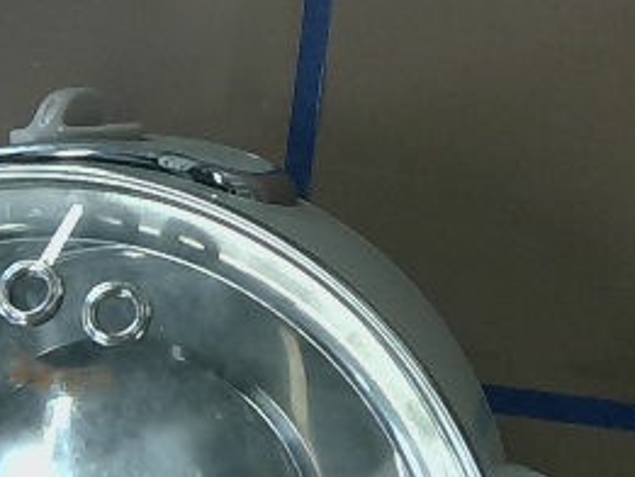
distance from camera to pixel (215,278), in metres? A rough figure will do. 0.31
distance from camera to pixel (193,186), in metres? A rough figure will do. 0.28
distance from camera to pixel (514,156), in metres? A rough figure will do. 0.40
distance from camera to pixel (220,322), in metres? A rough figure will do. 0.33
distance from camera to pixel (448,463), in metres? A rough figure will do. 0.27
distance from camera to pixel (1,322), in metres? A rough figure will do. 0.33
